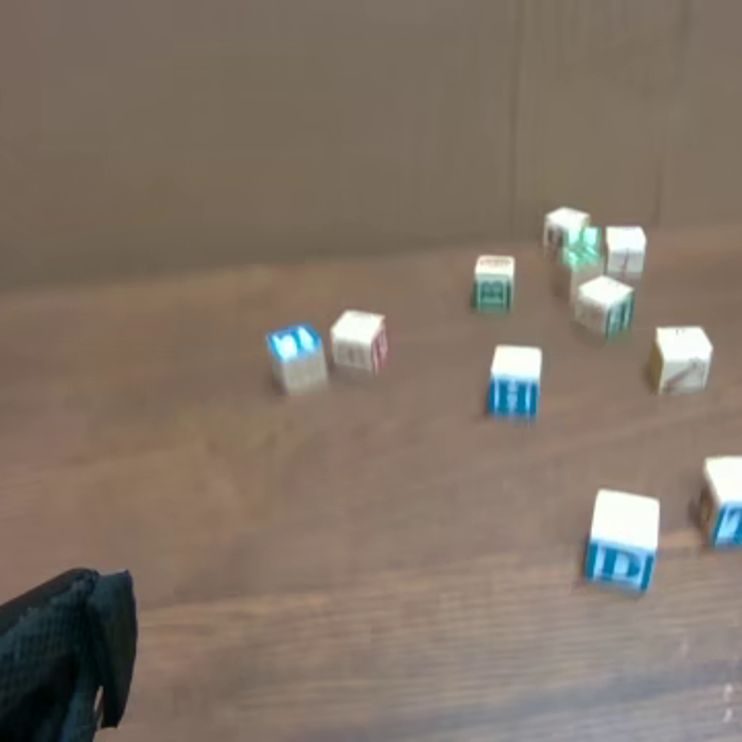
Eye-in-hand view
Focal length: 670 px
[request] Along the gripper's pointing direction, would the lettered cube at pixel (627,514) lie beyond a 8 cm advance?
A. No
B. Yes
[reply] B
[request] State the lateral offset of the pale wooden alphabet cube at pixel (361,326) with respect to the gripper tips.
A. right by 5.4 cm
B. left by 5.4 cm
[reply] B
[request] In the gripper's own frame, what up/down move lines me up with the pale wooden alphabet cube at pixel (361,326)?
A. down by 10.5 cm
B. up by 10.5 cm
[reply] A
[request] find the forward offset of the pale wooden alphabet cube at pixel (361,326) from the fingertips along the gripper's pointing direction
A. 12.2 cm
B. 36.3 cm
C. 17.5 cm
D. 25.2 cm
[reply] B
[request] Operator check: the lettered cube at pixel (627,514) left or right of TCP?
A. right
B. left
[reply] A
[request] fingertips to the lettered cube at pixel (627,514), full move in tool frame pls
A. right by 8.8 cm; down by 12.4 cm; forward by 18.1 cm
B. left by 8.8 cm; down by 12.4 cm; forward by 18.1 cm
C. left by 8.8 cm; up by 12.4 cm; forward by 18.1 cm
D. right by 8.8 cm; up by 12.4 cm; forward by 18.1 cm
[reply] A
